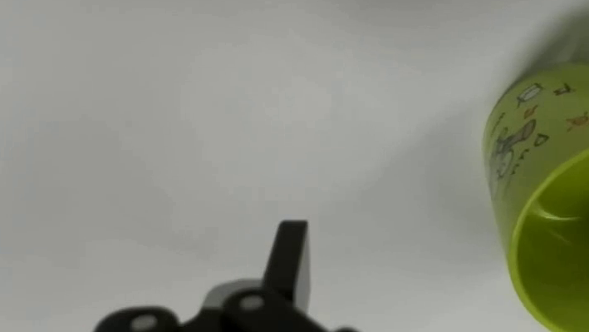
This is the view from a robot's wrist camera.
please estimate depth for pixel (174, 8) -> 28.6 centimeters.
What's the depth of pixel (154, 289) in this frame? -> 35.6 centimeters.
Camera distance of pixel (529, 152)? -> 20.9 centimeters.
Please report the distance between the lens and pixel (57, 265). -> 36.0 centimeters.
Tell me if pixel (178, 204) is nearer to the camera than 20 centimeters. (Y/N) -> N.
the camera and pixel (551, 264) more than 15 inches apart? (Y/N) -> N.
